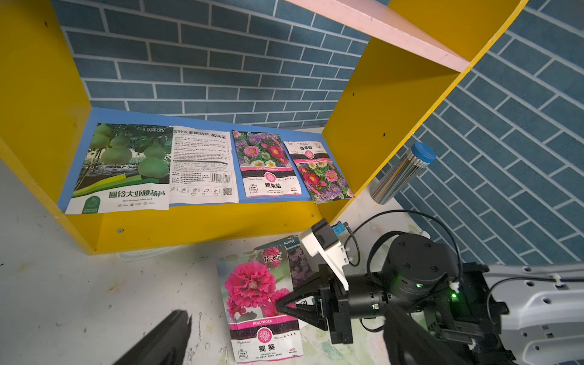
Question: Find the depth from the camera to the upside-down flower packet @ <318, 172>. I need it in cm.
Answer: 46.6

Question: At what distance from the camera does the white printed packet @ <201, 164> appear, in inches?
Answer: 14.2

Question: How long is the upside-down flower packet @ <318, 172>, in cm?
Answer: 16.7

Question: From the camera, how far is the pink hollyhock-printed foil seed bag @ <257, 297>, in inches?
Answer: 12.6

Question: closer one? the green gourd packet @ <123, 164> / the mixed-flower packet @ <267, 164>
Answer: green gourd packet

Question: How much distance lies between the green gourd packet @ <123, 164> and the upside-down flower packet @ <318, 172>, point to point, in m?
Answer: 0.357

